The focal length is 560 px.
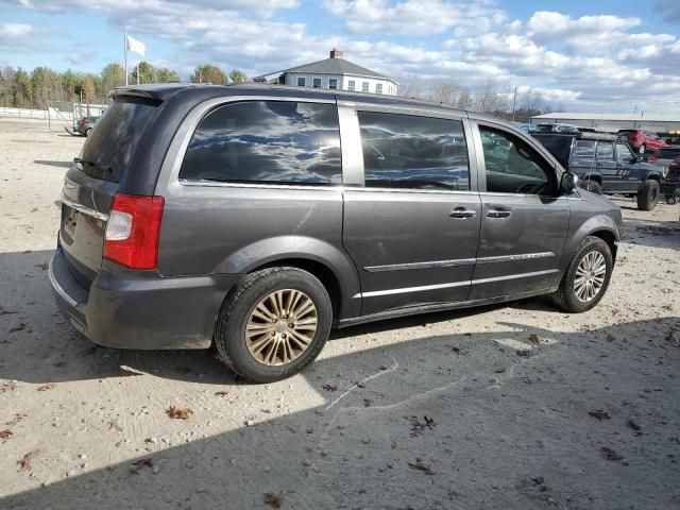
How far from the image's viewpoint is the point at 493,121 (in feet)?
15.9

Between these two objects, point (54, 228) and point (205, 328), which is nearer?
point (205, 328)

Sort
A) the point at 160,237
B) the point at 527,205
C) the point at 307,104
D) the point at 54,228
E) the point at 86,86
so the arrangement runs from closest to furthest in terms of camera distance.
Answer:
the point at 160,237, the point at 307,104, the point at 527,205, the point at 54,228, the point at 86,86

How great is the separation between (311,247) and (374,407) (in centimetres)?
112

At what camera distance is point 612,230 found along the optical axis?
569 centimetres

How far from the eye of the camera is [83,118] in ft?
104

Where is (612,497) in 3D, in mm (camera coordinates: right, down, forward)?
(1399, 1246, 2852)

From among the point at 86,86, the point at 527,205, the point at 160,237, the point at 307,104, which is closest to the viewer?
the point at 160,237

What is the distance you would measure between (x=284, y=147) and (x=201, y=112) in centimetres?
57

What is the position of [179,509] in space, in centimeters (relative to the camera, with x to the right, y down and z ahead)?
(-74, 117, 255)

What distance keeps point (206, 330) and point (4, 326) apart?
6.72 feet

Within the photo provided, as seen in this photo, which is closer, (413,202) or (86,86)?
(413,202)

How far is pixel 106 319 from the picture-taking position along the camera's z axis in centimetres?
324

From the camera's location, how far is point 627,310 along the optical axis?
19.4 feet

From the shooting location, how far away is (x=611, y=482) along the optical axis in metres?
2.97

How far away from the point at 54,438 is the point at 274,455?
3.97 feet

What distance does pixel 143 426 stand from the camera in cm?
321

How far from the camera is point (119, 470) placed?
9.22 ft

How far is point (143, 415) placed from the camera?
3314 mm

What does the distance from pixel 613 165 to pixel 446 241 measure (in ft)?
35.6

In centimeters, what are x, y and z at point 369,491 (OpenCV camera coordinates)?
(15, 117, 276)

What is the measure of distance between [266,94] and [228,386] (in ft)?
6.47

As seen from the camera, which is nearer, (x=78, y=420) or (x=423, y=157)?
(x=78, y=420)
